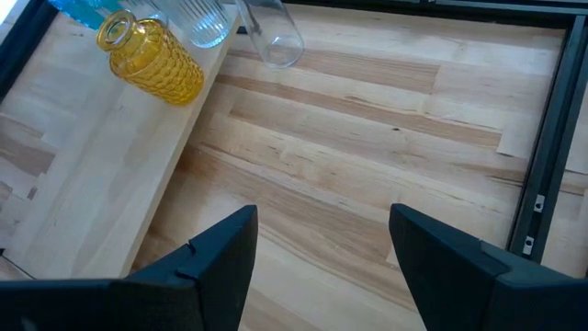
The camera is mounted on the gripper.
(1) How far would I have to move to get from pixel [287, 103] to pixel [287, 176] in a straight line? (in cm) Leave out the unit.
Solution: 9.5
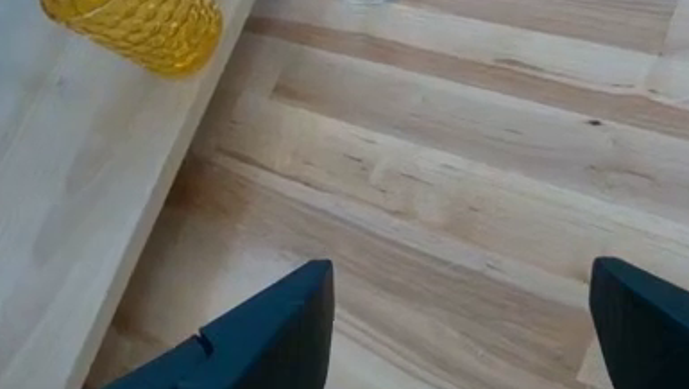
(2) How far would I have to move to get from pixel [677, 88] to pixel [344, 278] in a straight line? (in cm) Leave out the unit.
Solution: 21.4
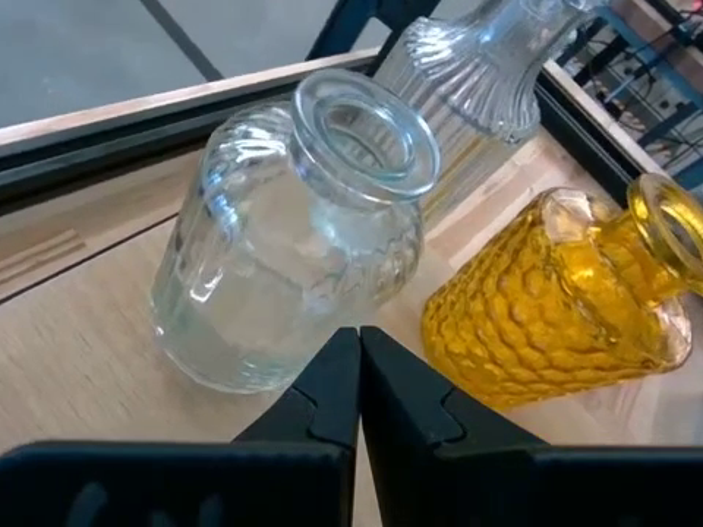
(3) How far would I have to move to get from pixel [207, 66] to pixel [54, 280] in a straight line? (in cm) Leave out the unit.
Solution: 168.4
